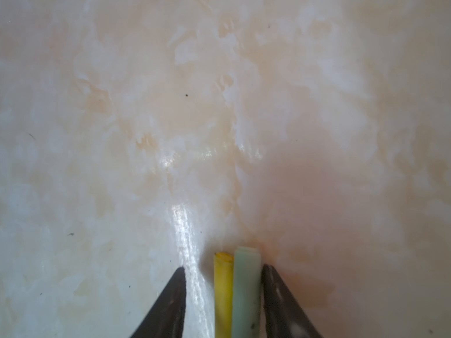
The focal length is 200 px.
**Question:** is the gripper right of the light green cap at x=245, y=289
**Answer:** no

**Question:** What translation, sideways and vertical only, points the jaws at the yellow cap at x=223, y=295?
**Answer:** Translate 0.0 inches right and 0.3 inches down.

